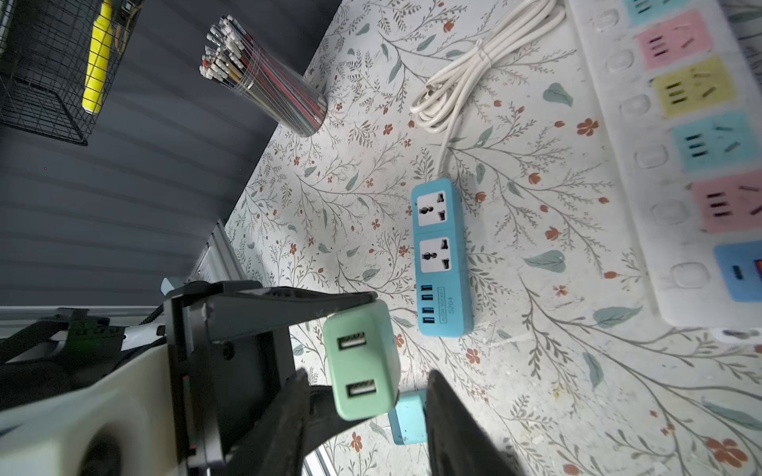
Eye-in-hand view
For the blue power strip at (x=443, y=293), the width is 0.054 metres.
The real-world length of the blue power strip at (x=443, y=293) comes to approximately 0.157 metres.
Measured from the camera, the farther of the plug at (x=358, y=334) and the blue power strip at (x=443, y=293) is the blue power strip.
